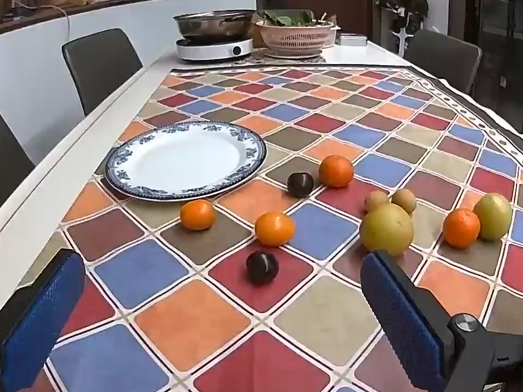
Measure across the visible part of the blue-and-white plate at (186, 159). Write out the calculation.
Real size: about 21.6 cm
Edges: (105, 168), (265, 152)
Size in the image = sqrt((265 - 105)^2 + (168 - 152)^2) = 161 px
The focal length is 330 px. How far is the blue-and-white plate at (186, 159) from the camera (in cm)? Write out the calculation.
Depth = focal length * real size / size in the image = 330 * 21.6 / 161 = 44.3 cm
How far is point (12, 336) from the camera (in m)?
0.059
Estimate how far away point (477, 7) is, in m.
1.458
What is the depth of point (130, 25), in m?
2.026
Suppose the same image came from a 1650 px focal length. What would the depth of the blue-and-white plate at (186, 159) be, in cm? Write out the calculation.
Depth = focal length * real size / size in the image = 1650 * 21.6 / 161 = 221.4 cm
